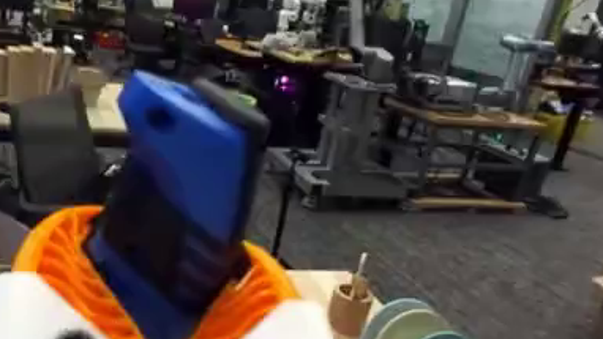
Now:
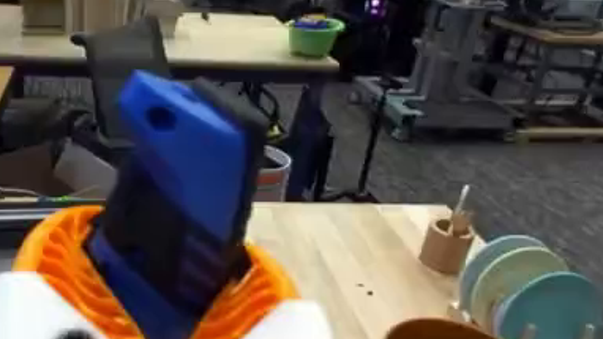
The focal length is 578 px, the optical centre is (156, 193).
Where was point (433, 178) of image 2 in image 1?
[339, 244]
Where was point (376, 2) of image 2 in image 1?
[284, 80]
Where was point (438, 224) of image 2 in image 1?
[341, 289]
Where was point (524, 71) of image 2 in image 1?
[416, 147]
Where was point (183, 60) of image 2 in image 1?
[106, 129]
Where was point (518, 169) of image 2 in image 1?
[414, 236]
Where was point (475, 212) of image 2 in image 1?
[377, 276]
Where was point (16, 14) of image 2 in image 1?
out of view
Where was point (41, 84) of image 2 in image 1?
out of view
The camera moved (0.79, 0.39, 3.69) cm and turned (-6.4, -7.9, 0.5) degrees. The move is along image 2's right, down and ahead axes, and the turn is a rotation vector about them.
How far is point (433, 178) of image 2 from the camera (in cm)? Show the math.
Same point in image 1: (339, 244)
Lens distortion: small
Without the rotation = (339, 244) rotated by (6.4, 7.9, -0.5) degrees = (431, 178)
Shift in x = 431 − 433 = -2 px, too small to triangulate
Depth ≈ 332.3 cm
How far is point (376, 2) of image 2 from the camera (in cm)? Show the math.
Same point in image 1: (284, 80)
Lens distortion: small
Without the rotation = (284, 80) rotated by (6.4, 7.9, -0.5) degrees = (375, 3)
Shift in x = 375 − 376 = -1 px, too small to triangulate
Depth ≈ 447.4 cm
